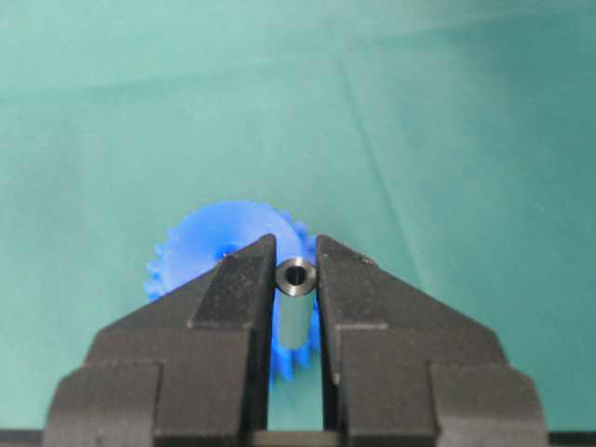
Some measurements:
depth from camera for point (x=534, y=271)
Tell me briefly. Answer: Seen from the camera, point (x=534, y=271) lies at a depth of 29 cm.
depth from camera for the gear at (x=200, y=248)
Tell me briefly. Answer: Seen from the camera, the gear at (x=200, y=248) lies at a depth of 25 cm.
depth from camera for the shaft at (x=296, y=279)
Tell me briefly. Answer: Seen from the camera, the shaft at (x=296, y=279) lies at a depth of 16 cm.
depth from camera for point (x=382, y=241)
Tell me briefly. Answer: Seen from the camera, point (x=382, y=241) lies at a depth of 30 cm.
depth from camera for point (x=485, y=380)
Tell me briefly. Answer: Seen from the camera, point (x=485, y=380) lies at a depth of 8 cm.
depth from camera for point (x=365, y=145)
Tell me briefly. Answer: Seen from the camera, point (x=365, y=145) lies at a depth of 34 cm.
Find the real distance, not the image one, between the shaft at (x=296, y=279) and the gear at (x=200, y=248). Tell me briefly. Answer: The distance of the shaft at (x=296, y=279) from the gear at (x=200, y=248) is about 10 cm.
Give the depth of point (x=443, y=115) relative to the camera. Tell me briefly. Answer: In this image, the depth of point (x=443, y=115) is roughly 35 cm.
